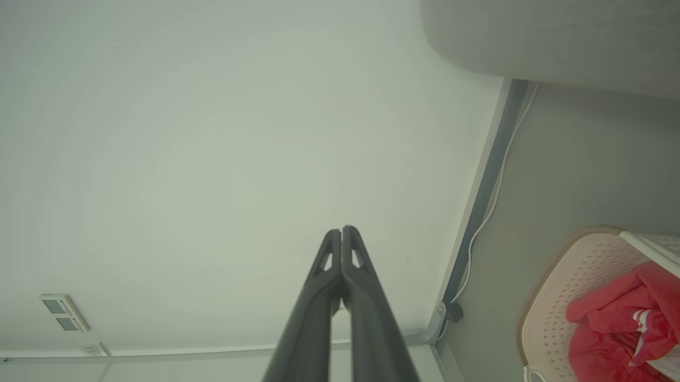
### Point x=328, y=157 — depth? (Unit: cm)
Around 66.6 cm

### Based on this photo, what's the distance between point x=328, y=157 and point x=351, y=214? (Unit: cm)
Around 18.6 cm

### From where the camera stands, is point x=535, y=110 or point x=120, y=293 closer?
Point x=535, y=110

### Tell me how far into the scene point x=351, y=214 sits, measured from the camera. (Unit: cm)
Around 75.9 cm

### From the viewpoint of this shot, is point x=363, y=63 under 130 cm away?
Yes

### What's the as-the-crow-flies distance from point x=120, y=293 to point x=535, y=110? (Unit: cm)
Around 127.2 cm

